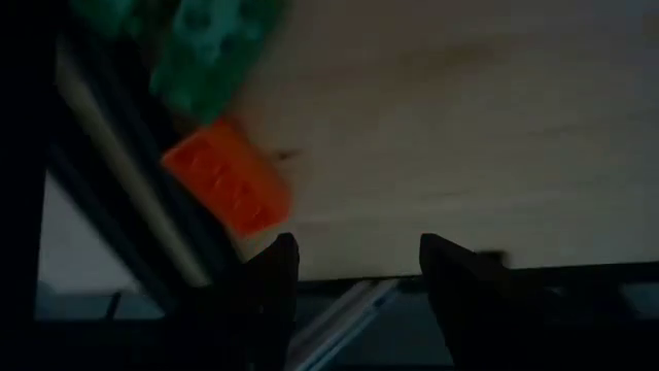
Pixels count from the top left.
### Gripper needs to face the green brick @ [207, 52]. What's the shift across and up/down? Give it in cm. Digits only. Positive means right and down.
(-6.2, -6.2)

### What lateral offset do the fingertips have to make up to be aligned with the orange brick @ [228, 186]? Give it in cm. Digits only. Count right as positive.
-6.6

